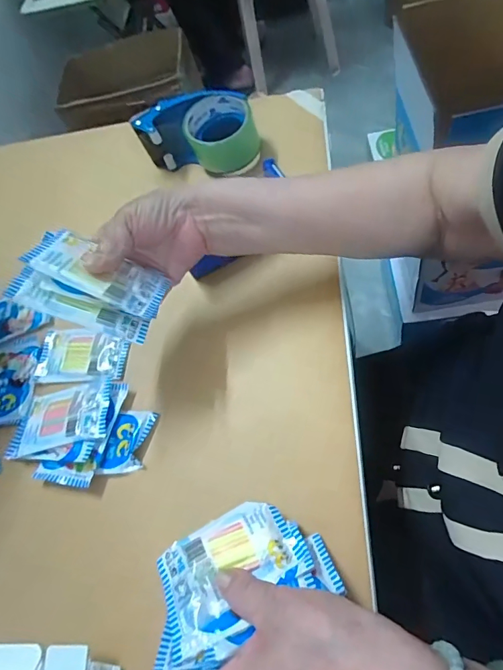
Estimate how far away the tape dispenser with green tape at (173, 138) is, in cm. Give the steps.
Endpoints: (149, 155), (246, 97)
True size ≈ 15.2 cm
Size in the image = √((246 − 149)² + (155 − 97)²) = 113 px
Focal length ≈ 410 px
Depth = focal length × true size ÷ size in the image = 410 × 15.2 ÷ 113 = 55.2 cm
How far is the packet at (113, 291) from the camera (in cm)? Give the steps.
Endpoints: (36, 245), (163, 301)
True size ≈ 11.8 cm
Size in the image = √((163 − 36)² + (301 − 245)²) = 139 px
Depth = focal length × true size ÷ size in the image = 410 × 11.8 ÷ 139 = 34.8 cm
